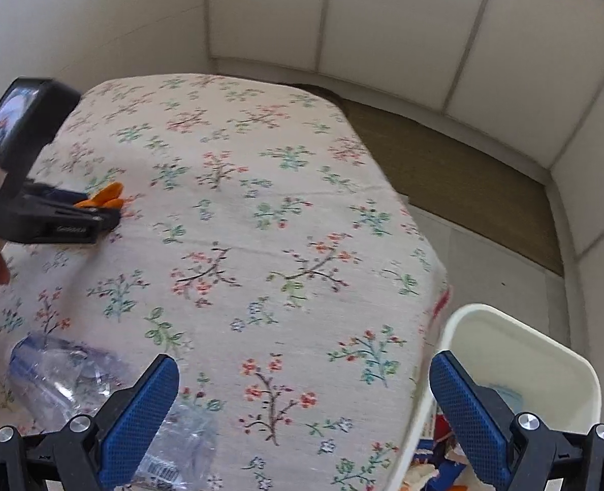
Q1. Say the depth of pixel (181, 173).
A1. That's 28.8 centimetres.

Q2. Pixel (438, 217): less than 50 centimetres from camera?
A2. No.

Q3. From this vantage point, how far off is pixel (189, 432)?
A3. Looks like 16.6 centimetres.

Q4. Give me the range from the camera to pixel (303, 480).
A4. I'd say 15.4 centimetres.

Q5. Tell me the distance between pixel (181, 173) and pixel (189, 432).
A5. It's about 23.1 centimetres.

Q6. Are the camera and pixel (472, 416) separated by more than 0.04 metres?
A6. Yes.

